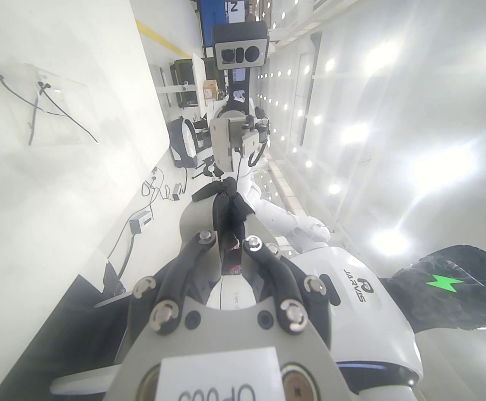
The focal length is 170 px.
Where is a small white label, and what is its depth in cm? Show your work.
Location: (247, 375)
Edge pixels: (160, 373), (280, 373)
Size in pixels = 280 - 160 = 120 px
Physical size ≈ 3.2 cm
Distance from the camera = focal length * physical size / size in pixels = 170 * 3.2 / 120 = 4.5 cm
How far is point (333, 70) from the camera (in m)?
4.51
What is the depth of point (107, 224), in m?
0.36
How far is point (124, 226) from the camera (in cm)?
142.9
